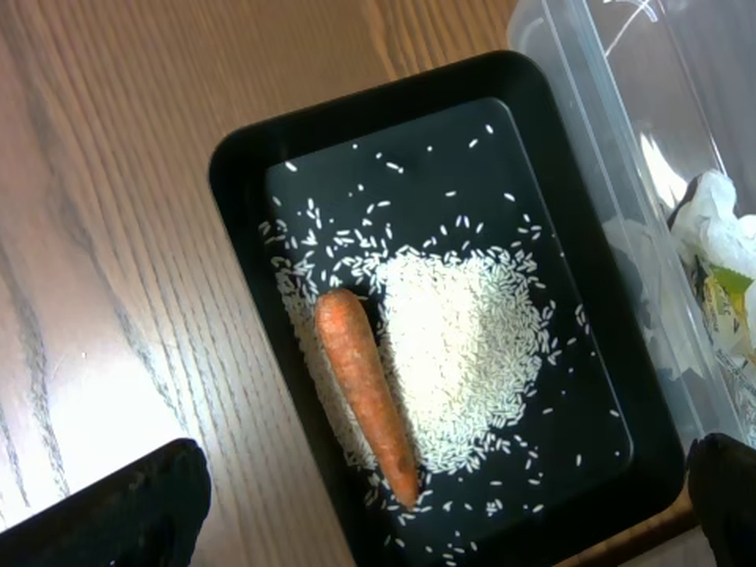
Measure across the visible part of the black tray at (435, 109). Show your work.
True size ≈ 19.1 cm
Edges: (289, 386), (612, 265)
Size in pixels = √((612 - 289)² + (386 - 265)²) = 345 px
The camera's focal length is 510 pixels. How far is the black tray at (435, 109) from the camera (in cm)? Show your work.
Distance = focal length · true size / size in pixels = 510 · 19.1 / 345 = 28.2 cm
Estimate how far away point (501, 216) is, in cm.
31.3
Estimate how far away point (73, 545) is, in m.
0.06
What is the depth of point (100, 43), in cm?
28.1
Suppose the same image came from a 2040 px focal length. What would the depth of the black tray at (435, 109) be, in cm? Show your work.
Distance = focal length · true size / size in pixels = 2040 · 19.1 / 345 = 112.9 cm
